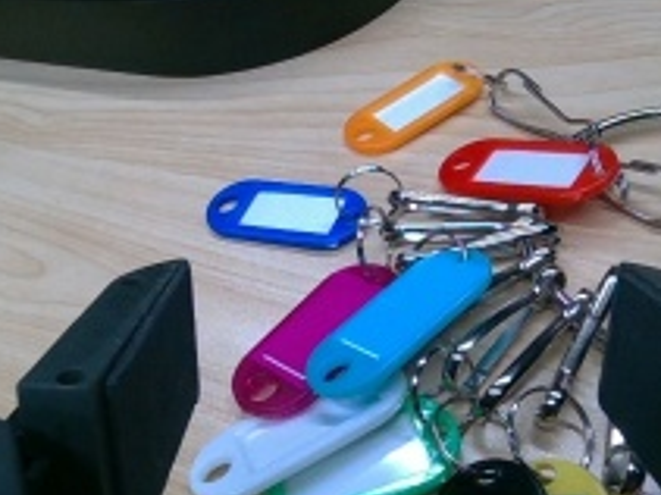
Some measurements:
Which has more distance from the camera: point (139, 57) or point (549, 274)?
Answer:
point (139, 57)
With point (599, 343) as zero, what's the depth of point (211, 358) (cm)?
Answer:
~2.2 cm
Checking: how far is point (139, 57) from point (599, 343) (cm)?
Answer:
~19.4 cm
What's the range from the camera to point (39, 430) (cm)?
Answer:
~6.8 cm
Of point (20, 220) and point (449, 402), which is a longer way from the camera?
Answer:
point (20, 220)
